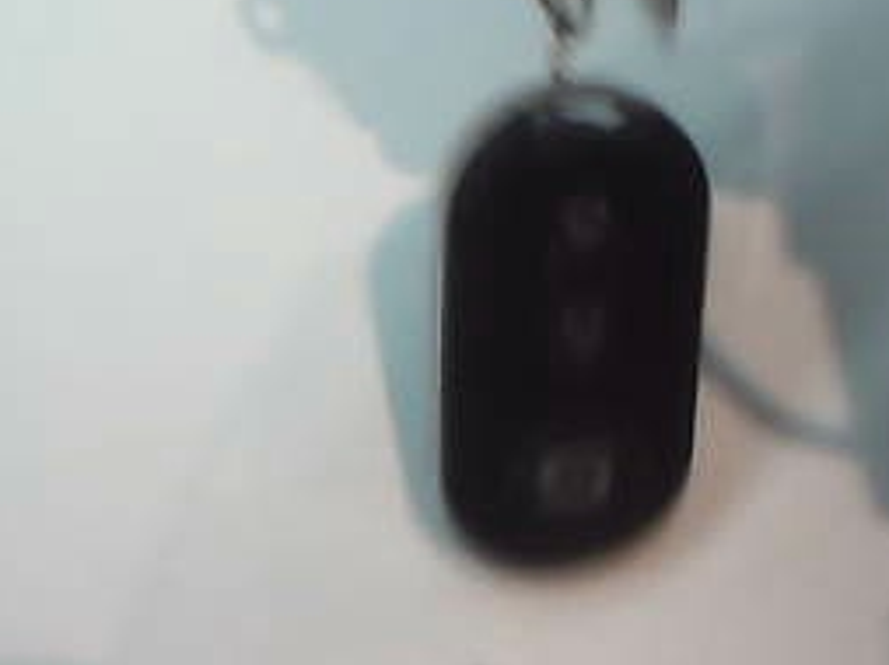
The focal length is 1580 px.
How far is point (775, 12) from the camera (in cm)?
25.9
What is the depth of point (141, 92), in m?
0.241
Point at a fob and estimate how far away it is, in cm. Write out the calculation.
Position in the image: (582, 197)
Edge pixels: (441, 317), (697, 328)
Apparent size = √((697 - 441)² + (328 - 317)²) = 256 px
True size ≈ 3.3 cm
Distance from the camera = focal length × true size / apparent size = 1580 × 3.3 / 256 = 20.4 cm
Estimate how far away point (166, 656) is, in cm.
21.1
